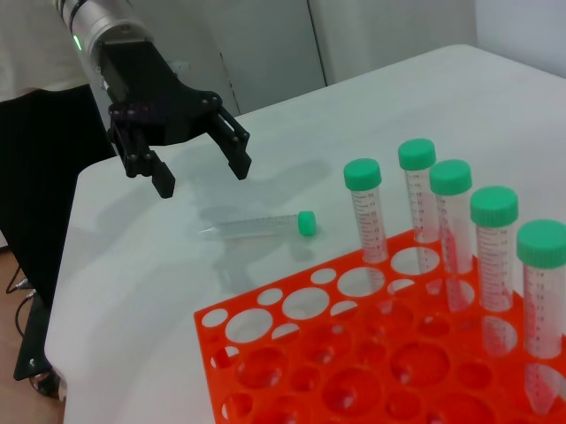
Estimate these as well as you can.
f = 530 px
Find a test tube and give the pixel. Answer: (258, 225)
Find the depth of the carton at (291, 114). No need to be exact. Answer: Not in frame.
